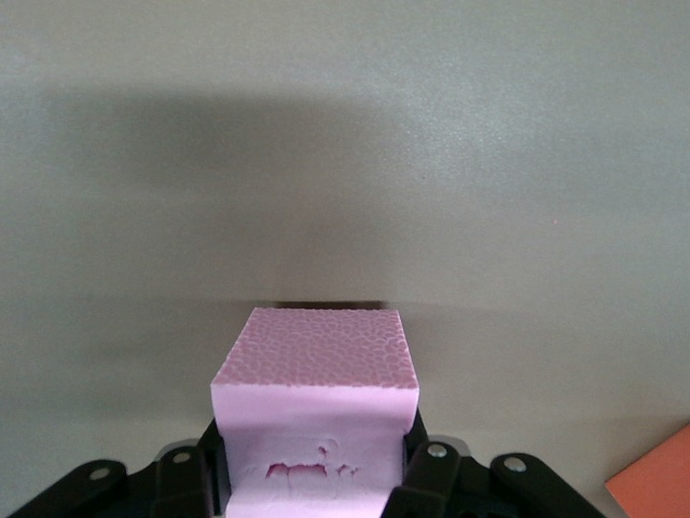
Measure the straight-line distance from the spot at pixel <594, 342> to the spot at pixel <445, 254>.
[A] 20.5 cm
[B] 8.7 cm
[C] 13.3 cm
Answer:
[B] 8.7 cm
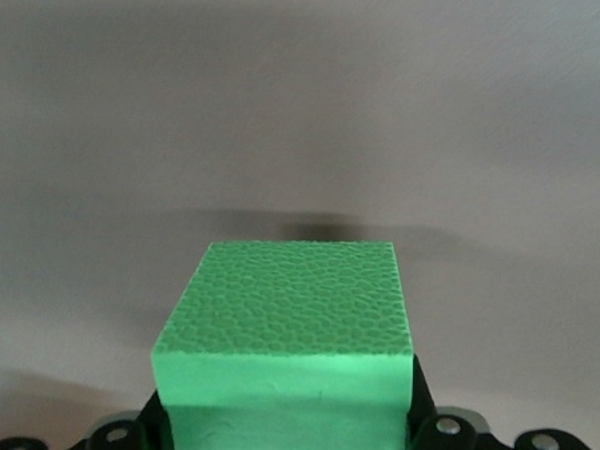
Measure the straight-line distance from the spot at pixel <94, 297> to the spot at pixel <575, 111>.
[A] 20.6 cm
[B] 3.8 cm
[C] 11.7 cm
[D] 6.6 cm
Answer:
[A] 20.6 cm
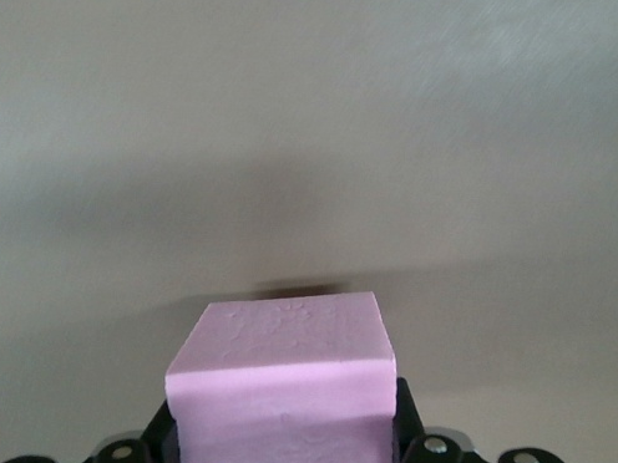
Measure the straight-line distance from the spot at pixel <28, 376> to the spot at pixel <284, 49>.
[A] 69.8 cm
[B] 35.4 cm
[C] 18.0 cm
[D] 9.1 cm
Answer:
[C] 18.0 cm
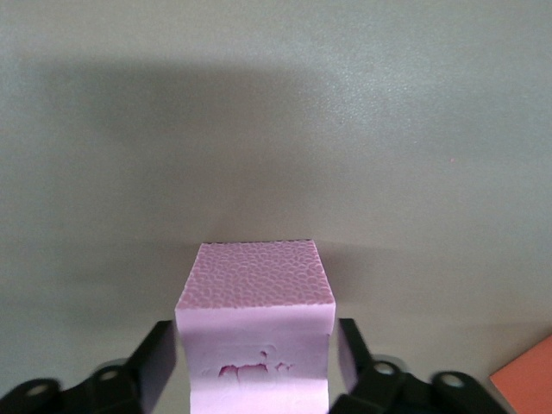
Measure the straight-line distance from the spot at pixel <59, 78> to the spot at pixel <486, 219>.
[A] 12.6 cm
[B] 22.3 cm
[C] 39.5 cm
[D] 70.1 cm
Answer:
[B] 22.3 cm
